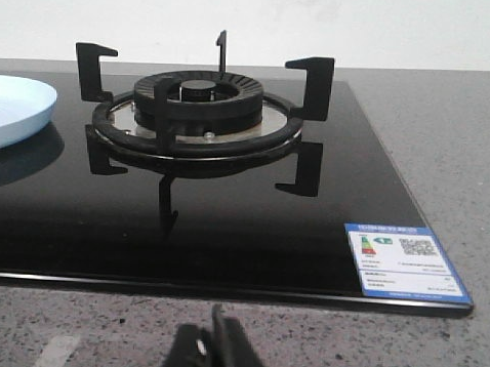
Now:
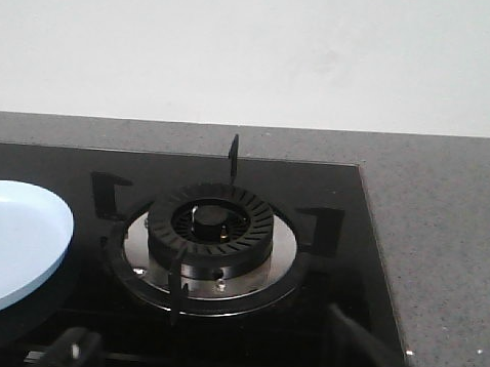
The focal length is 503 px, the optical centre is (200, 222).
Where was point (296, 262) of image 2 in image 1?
[288, 125]
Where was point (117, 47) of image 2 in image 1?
out of view
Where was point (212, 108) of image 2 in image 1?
[200, 47]
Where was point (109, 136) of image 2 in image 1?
hidden
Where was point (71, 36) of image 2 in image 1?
out of view
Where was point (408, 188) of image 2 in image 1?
[397, 96]
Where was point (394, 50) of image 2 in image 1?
out of view
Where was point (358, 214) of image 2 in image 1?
[348, 108]
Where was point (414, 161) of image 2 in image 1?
[401, 82]
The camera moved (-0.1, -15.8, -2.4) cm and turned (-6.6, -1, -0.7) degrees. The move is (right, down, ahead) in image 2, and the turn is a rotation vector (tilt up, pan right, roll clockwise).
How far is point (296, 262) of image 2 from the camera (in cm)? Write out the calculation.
Match in image 1: (288, 125)
Lens distortion: small
Without the rotation = (288, 125) rotated by (6.6, 1, 0.7) degrees = (301, 64)
Shift in y = 64 - 262 = -198 px
Pixels from centre = 64 - 222 = -158 px
Depth = (focal length * move down - pixels from centre * move ahead) / shift = (503 * (-15.8) - (-158) * (-2.4)) / (-198) = (-7947.4 - 379.2) / (-198) = -8326.6 / (-198) = 42.1 cm
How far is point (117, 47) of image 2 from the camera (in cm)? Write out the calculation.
Match in image 1: out of view, so can't triangulate
Estimated depth ~ 63.7 cm
